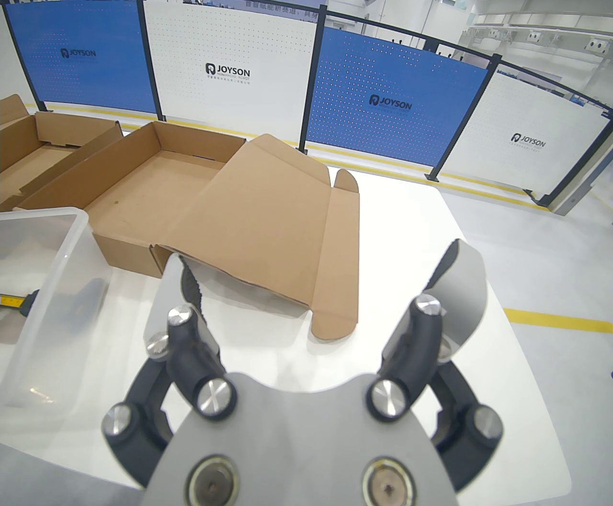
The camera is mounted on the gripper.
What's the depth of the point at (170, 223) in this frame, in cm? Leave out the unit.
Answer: 37.4
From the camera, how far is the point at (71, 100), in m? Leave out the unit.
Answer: 2.244
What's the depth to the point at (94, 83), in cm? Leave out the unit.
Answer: 211.2
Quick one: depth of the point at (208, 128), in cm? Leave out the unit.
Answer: 237.9
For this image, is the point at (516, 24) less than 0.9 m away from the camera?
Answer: No
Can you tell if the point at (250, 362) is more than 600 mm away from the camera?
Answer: No
